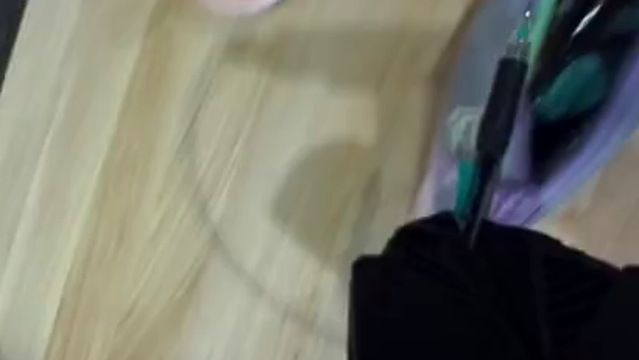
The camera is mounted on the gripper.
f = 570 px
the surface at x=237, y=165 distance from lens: 15.5 in
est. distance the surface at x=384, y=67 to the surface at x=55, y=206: 9.9 in
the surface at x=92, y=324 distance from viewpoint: 16.2 in
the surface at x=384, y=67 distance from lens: 14.8 in
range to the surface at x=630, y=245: 14.4 in
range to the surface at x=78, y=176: 16.0 in
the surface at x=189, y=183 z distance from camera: 15.7 in
